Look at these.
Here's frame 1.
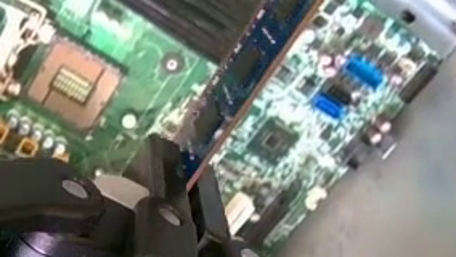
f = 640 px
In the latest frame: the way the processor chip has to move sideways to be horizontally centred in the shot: right.
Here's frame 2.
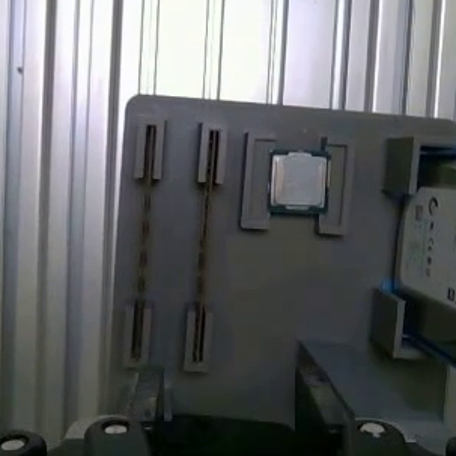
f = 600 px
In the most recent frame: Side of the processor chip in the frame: right.
